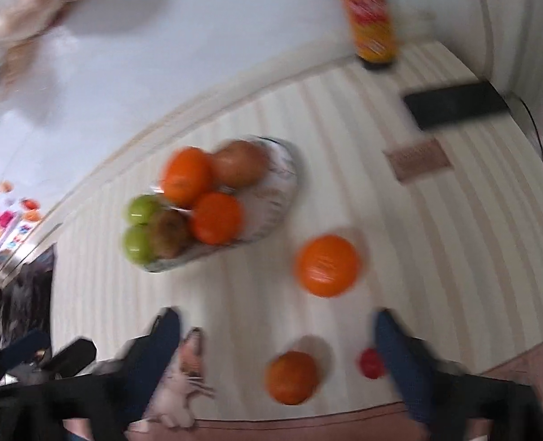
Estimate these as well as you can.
<question>How far into the scene is point 426,206, counting from the camera?</question>
<answer>About 27.5 centimeters</answer>
<question>Check: point 335,64 nearer than 20 centimeters to camera?</question>
<answer>No</answer>
<question>Camera distance of point 296,398?</question>
<answer>About 21.6 centimeters</answer>
<question>Pick the nearer of point 161,114 and point 318,319.</question>
<answer>Point 318,319</answer>
<question>Work out how far point 233,390 is from the camera's viewpoint.</question>
<answer>About 28.4 centimeters</answer>
<question>How far does the camera sit from point 298,126?</question>
<answer>About 38.8 centimeters</answer>
